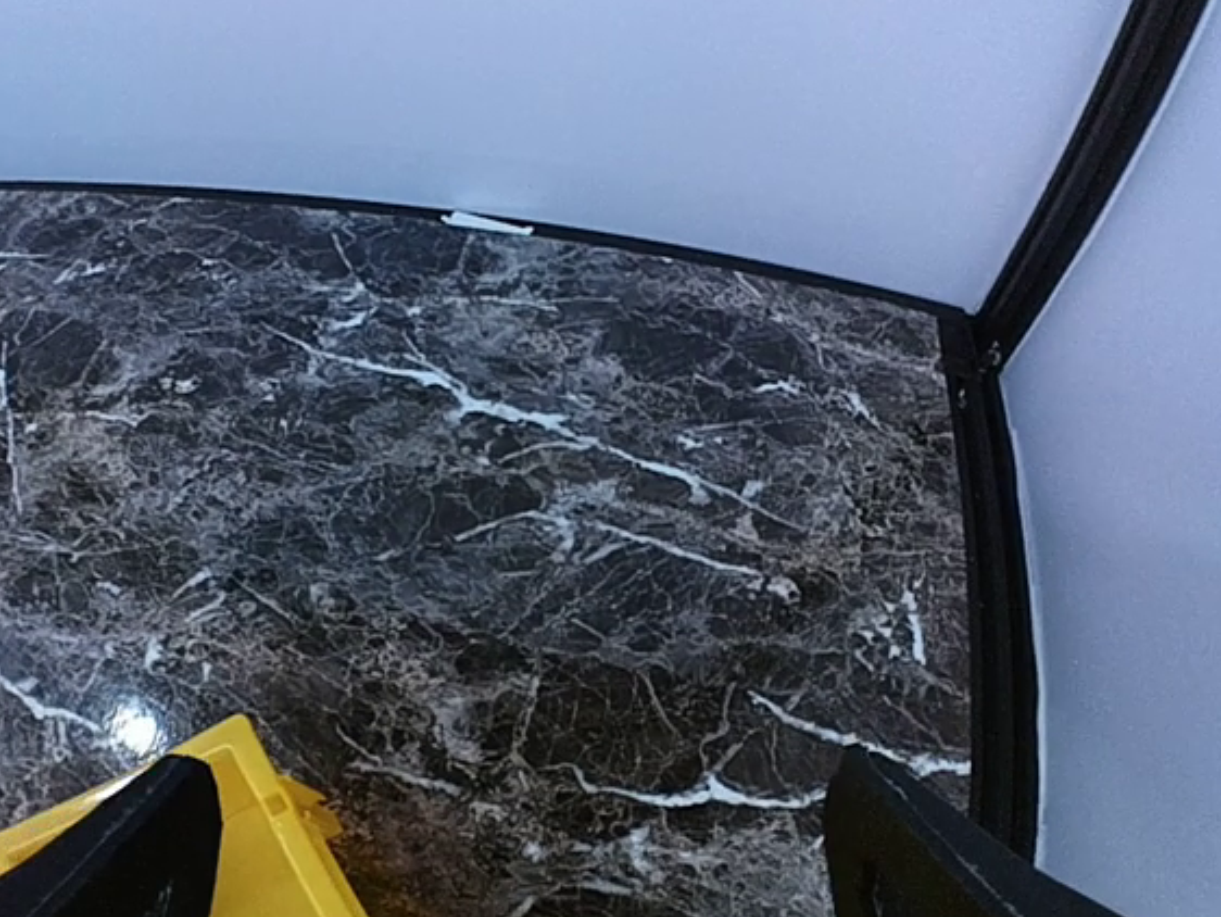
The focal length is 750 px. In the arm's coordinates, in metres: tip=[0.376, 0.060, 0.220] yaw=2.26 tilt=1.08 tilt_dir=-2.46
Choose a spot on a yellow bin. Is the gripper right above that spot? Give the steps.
Yellow bin: pixel (285, 896)
Where the gripper would land: (517, 873)
Gap right in the image ≈ -0.074 m
Gap up in the image ≈ -0.016 m
Image right, in the arm's axes = (cos(yaw), sin(yaw)) = (cos(2.26), sin(2.26)) = (-0.636, 0.772)
Image up, in the arm's axes = (-sin(yaw), cos(yaw)) = (-0.772, -0.636)
Move = gap right × image right + gap up × image up = -0.074 × (-0.636, 0.772) + (-0.016) × (-0.772, -0.636) = (0.059, -0.047) m
Goal = tip + move = (0.376, 0.060) + (0.059, -0.047) = (0.435, 0.013) m
Length of the move = √(0.059² + (-0.047)²) = 0.075 m
Lined up (within 0.02 m)? 0.075 ≥ 0.02, so no
